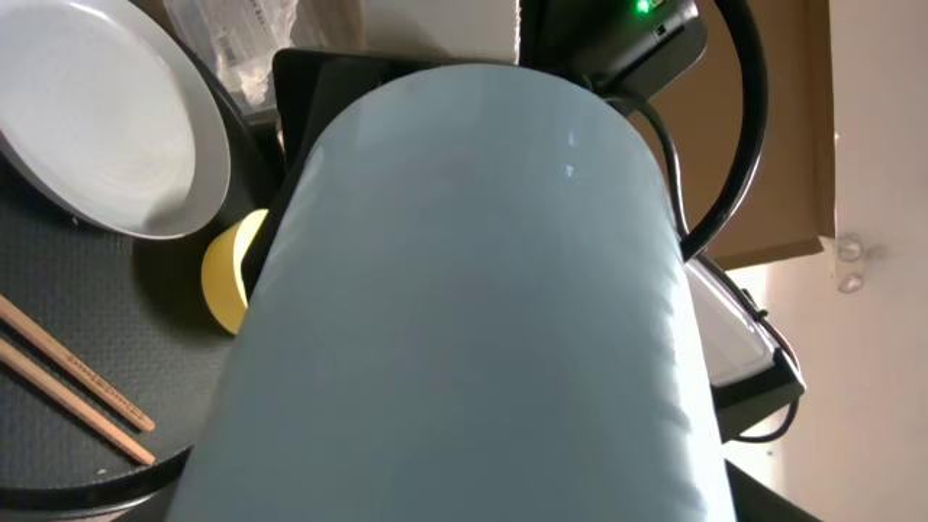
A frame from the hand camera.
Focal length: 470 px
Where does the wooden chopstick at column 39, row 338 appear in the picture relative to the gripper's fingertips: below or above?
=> Above.
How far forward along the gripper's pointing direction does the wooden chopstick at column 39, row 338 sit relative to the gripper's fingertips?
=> ~0.145 metres.
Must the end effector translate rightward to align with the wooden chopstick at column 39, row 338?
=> No.
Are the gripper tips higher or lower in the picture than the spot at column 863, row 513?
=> Higher.
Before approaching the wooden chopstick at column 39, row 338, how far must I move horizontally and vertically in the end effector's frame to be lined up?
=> Left: 0.238 metres, down: 0.081 metres.
